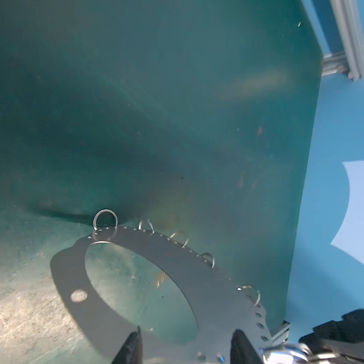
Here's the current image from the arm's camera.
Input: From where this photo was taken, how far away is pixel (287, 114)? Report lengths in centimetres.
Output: 51.8
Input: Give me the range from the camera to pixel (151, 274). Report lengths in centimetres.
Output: 26.6
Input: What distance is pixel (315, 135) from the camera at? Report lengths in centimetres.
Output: 65.9
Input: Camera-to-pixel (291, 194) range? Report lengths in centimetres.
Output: 57.9
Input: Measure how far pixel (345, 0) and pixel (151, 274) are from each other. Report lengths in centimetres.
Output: 55.6
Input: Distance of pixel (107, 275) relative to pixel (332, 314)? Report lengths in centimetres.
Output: 65.3
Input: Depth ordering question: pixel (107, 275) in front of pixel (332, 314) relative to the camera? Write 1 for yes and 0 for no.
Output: 1
